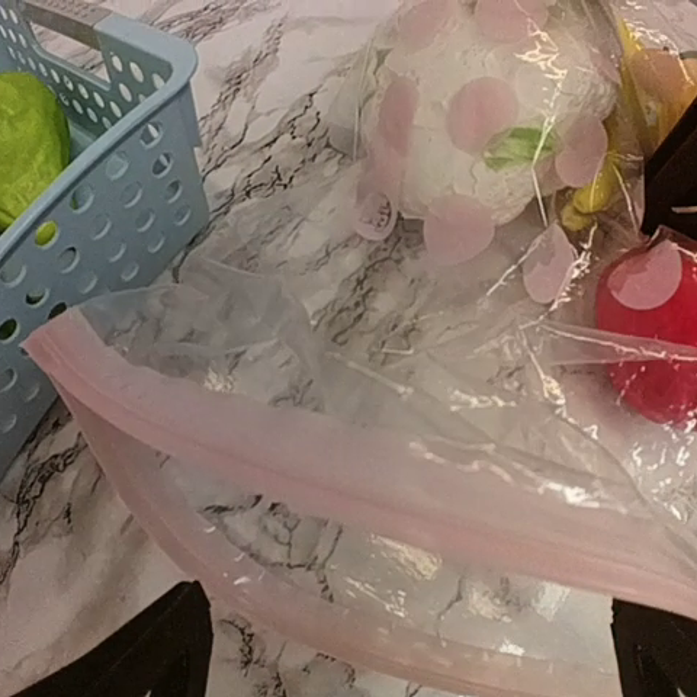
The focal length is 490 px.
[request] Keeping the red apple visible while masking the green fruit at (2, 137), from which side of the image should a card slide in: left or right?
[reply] Left.
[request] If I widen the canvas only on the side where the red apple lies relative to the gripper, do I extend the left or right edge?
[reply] Right.
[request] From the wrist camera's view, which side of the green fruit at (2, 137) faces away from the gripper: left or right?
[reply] Left.
